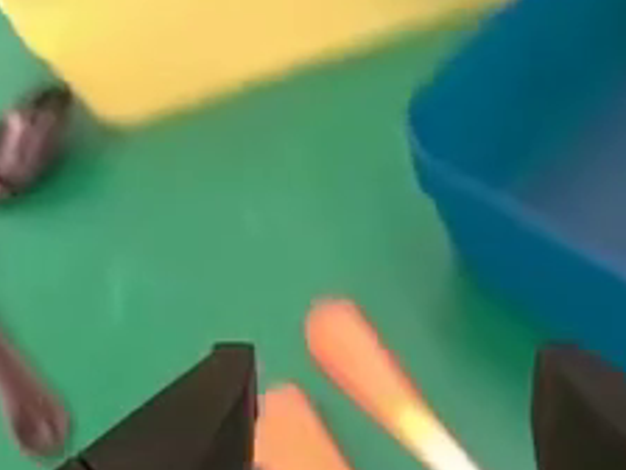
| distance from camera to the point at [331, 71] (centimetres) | 33.7 |
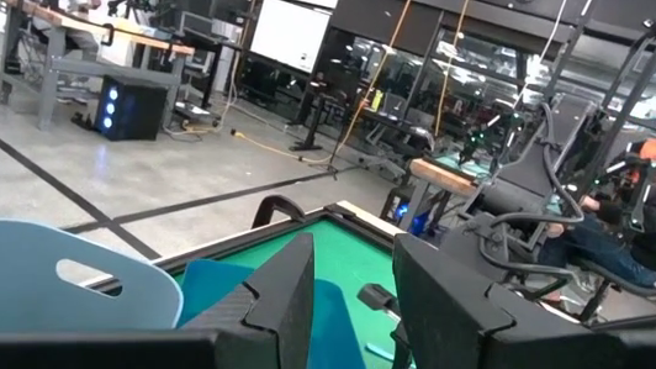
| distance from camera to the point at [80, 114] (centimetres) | 309.4 |
